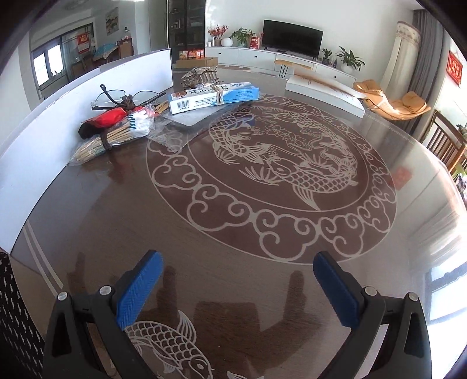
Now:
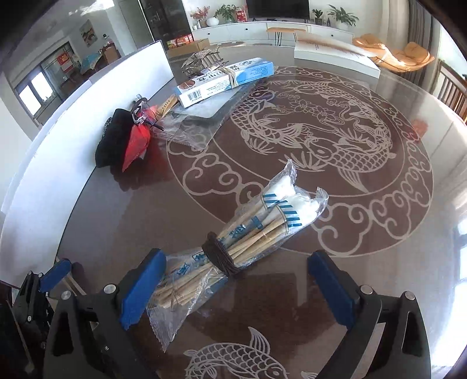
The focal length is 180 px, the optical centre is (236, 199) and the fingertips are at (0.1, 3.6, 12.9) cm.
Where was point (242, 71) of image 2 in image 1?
[230, 91]
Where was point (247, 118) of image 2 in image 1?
[223, 132]
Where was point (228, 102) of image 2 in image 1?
[209, 116]
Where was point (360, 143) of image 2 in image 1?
[322, 168]
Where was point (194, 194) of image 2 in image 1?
[158, 186]
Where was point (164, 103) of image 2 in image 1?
[156, 106]
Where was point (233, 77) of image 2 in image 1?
[220, 95]
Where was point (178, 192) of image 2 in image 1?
[145, 182]
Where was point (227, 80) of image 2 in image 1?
[215, 97]
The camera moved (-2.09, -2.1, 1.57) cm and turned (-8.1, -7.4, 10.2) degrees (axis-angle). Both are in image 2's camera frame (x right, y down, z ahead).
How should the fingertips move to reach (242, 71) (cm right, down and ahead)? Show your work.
Same point in image 1: (230, 91)
Lens distortion: too large to triangulate
Estimated depth ≈ 19.8 cm
Right of the camera ≈ 0.9 cm
Down from the camera ≈ -17.4 cm
Offset = (right, down, depth) - fingertips = (0.9, -17.4, 19.8) - (0.1, 3.6, 12.9) = (0.8, -21.0, 6.9) cm
Between the fingers? no
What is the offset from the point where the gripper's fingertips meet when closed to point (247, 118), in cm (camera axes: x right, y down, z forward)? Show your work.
Same point in image 1: (223, 132)
Lens distortion: too large to triangulate
Estimated depth ≈ 19.6 cm
Right of the camera ≈ 1.4 cm
Down from the camera ≈ -9.6 cm
Offset = (right, down, depth) - fingertips = (1.4, -9.6, 19.6) - (0.1, 3.6, 12.9) = (1.3, -13.2, 6.7) cm
Between the fingers? no
